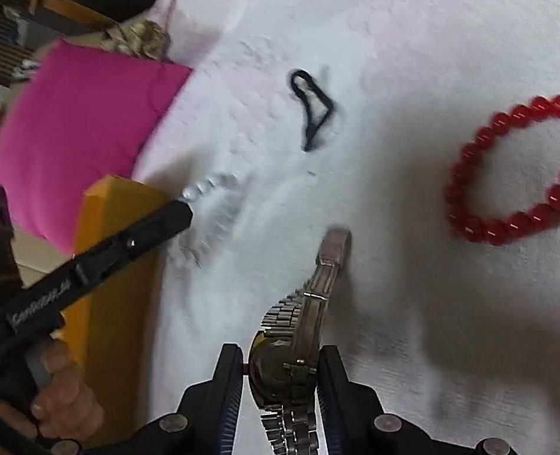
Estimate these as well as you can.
In this photo, of pixel <16, 197> and pixel <175, 330>, the more distant one is pixel <16, 197>.
From where the picture was taken, pixel <531, 336> is about 0.09m away.
Looking through the camera, pixel <460, 317> is about 0.12m away.
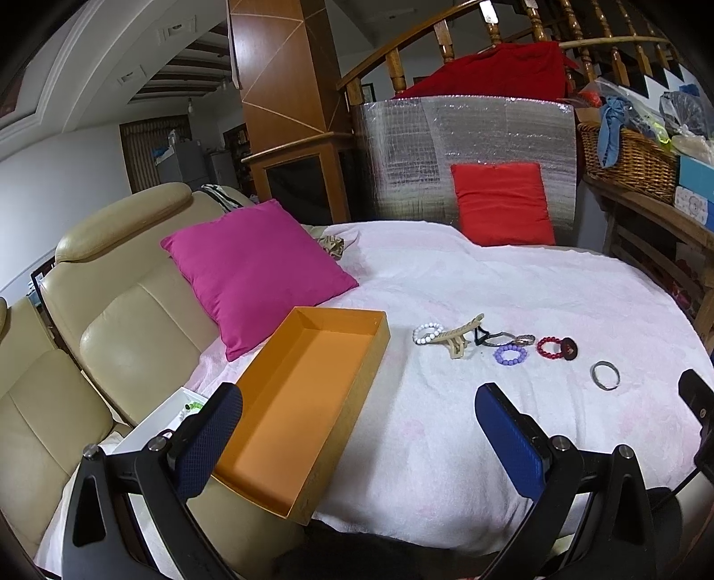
In this photo, of pixel <433, 200> and pixel <558, 399>, the more distant one is pixel <433, 200>.
From where the picture was taken, pixel <300, 350> is about 0.52m away.
Looking through the camera, pixel <283, 422> is about 0.39m away.
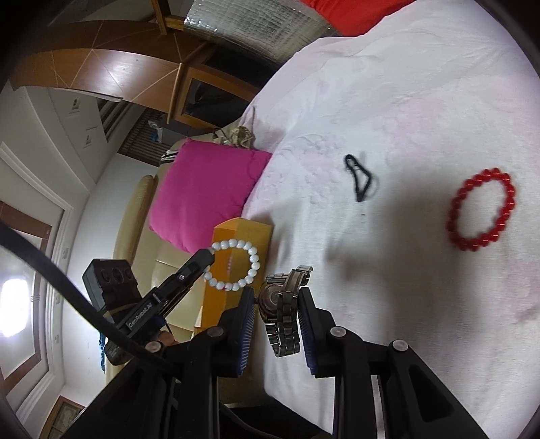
In this photo, of pixel <360, 175> and pixel <238, 82>, the more distant one is pixel <238, 82>.
From where the picture was taken, pixel <381, 83> is about 0.21m away.
Looking through the camera, pixel <151, 302> is about 0.17m away.
